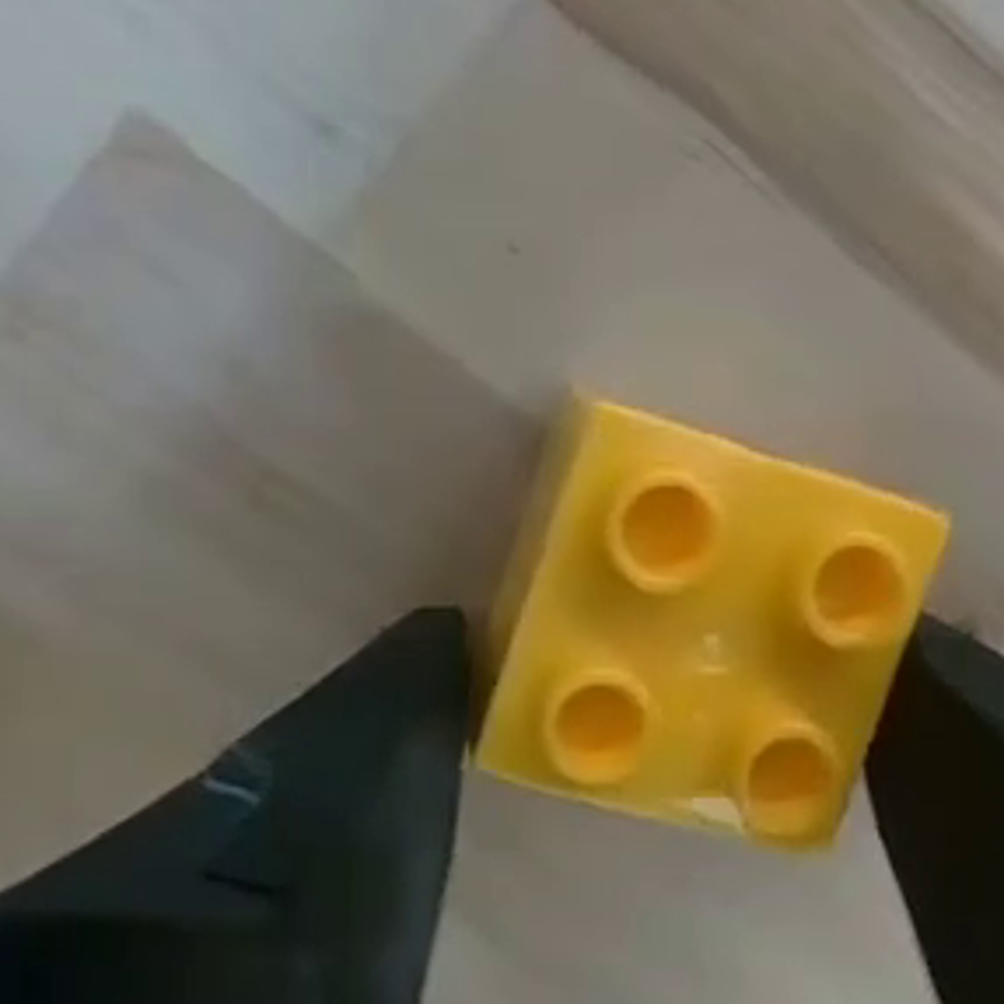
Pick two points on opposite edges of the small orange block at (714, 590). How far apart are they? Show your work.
Real size ≈ 3.0 cm
Opposite edges: (640, 814), (759, 456)
Size in the image = sqrt((759 - 640)^2 + (814 - 456)^2) = 377 px
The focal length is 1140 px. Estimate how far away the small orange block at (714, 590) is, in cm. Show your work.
Depth = focal length * real size / size in the image = 1140 * 3.0 / 377 = 9.1 cm
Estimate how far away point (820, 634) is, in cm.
8.8
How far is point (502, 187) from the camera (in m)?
0.101
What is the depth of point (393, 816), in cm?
7.3
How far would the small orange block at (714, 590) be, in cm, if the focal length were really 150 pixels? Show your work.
Depth = focal length * real size / size in the image = 150 * 3.0 / 377 = 1.2 cm
